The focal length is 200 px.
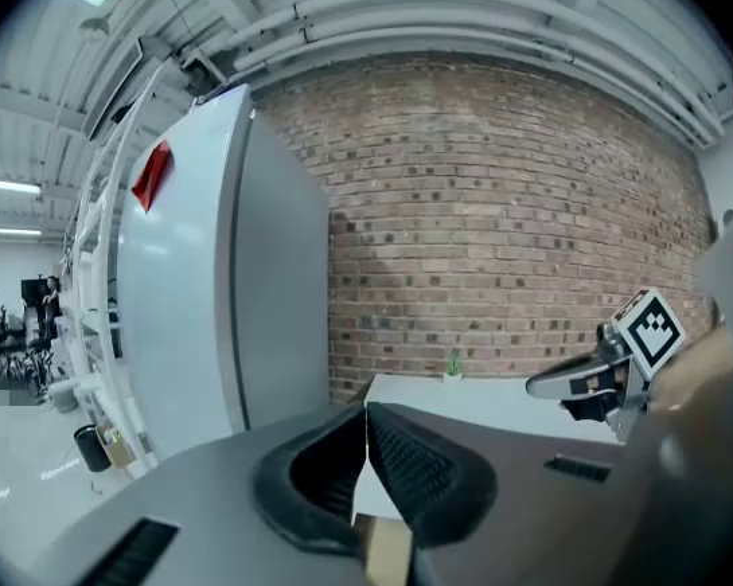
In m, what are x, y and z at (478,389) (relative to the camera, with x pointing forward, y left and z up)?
(0.660, -0.423, -0.357)

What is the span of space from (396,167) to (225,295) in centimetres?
83.1

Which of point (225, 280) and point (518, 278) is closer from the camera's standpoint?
point (225, 280)

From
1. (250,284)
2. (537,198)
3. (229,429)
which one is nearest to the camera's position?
(229,429)

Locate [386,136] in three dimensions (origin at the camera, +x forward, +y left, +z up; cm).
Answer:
(80.9, -9.5, 72.1)

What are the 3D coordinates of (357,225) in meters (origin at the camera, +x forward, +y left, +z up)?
(0.842, 0.039, 0.290)

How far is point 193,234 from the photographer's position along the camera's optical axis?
275mm

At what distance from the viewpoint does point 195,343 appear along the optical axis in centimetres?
27.5

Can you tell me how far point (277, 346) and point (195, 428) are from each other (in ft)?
0.858

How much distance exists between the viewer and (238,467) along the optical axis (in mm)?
44

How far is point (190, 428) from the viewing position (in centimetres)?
28.8

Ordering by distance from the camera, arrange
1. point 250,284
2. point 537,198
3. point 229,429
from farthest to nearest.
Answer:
1. point 537,198
2. point 250,284
3. point 229,429

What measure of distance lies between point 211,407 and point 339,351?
613 millimetres

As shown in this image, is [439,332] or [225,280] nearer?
[225,280]

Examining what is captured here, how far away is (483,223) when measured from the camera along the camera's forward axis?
74.4 cm

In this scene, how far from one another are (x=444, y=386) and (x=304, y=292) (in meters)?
0.614

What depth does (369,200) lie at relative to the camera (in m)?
0.831

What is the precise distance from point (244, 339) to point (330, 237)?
24.48 inches

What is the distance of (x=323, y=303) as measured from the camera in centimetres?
75.7

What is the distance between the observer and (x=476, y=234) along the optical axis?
75.1 centimetres

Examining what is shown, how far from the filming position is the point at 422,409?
0.556 m

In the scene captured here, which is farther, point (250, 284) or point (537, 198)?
point (537, 198)

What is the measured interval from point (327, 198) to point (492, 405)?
96.6cm
